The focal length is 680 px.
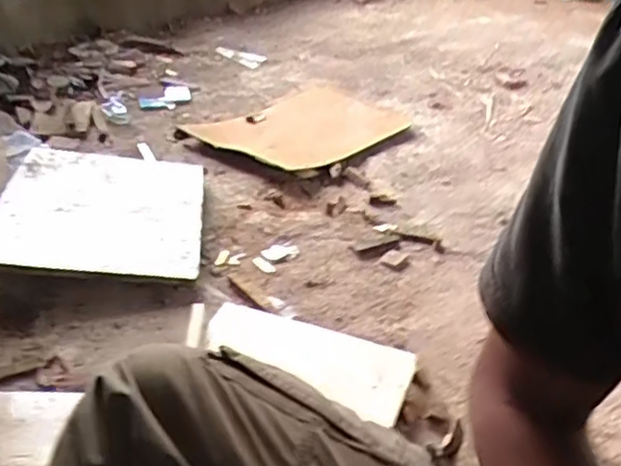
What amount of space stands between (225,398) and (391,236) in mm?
996

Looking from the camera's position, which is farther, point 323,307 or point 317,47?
point 317,47

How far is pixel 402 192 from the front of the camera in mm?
1648

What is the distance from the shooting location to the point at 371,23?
2849 millimetres

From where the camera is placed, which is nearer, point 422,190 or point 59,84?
point 422,190

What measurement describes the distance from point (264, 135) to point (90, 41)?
734 millimetres

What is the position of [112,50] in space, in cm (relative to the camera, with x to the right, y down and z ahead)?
(-64.6, -59.5, 222.2)

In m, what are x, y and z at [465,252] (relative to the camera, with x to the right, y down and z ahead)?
(0.320, 0.041, 1.411)

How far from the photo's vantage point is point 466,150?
1.843 metres

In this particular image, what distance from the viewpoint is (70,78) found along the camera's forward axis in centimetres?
199.1

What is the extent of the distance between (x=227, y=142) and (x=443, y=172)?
56.4 cm

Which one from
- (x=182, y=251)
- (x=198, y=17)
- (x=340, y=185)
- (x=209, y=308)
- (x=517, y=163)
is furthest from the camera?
(x=198, y=17)

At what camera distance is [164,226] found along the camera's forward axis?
1.301m

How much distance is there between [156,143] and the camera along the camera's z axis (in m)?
1.727

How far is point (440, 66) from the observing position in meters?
2.454

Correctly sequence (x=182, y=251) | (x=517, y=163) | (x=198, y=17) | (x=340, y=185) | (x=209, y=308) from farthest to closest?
(x=198, y=17) → (x=517, y=163) → (x=340, y=185) → (x=182, y=251) → (x=209, y=308)

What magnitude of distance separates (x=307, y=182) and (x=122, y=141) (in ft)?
1.718

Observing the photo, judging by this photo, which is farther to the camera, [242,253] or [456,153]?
[456,153]

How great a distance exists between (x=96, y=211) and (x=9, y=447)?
20.84 inches

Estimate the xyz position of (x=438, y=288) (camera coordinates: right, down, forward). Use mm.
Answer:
(243, 104, 1295)

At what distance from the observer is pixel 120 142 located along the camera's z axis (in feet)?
5.800

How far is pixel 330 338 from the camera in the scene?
1135mm

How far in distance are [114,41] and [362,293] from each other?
1426 millimetres
